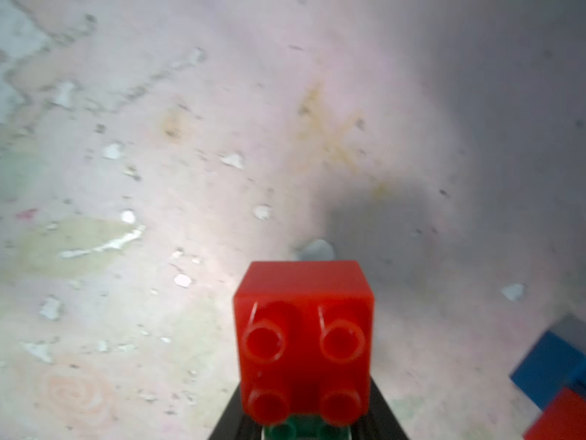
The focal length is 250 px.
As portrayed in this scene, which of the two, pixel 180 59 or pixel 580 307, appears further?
pixel 580 307

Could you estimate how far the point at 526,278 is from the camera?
11.8cm

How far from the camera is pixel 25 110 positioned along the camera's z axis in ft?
0.33

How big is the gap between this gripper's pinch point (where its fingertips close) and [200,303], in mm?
55

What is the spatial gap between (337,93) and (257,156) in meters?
0.04

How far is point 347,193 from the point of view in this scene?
0.11m

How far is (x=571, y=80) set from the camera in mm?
100

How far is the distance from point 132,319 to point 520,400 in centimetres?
21.2

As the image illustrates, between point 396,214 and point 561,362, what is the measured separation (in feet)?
0.35

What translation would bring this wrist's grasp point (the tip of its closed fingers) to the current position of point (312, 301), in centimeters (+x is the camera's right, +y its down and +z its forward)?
(0.2, -3.4, -3.5)

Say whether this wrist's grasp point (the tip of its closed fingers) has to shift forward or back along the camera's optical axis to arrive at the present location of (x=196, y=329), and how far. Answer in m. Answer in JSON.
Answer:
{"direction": "forward", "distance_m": 0.028}

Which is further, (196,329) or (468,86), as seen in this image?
(196,329)

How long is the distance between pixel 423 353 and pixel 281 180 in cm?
11.0

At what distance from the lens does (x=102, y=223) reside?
0.11 m

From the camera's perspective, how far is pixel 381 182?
0.354 ft

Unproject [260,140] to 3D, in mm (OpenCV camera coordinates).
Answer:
(-13, -31, 104)

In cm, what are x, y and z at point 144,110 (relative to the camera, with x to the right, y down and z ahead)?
(-5.9, -4.1, 10.1)

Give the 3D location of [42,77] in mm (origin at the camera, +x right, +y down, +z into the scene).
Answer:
(-96, -51, 99)

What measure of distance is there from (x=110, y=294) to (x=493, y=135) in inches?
7.26

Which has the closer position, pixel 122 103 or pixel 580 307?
pixel 122 103

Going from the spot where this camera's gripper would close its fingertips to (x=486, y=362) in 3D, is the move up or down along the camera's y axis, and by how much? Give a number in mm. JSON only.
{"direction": "down", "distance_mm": 18}

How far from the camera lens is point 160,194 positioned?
0.355 feet

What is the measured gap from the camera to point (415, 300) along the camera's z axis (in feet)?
0.39

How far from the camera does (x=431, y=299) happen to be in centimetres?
12.0

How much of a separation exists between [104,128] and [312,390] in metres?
0.12
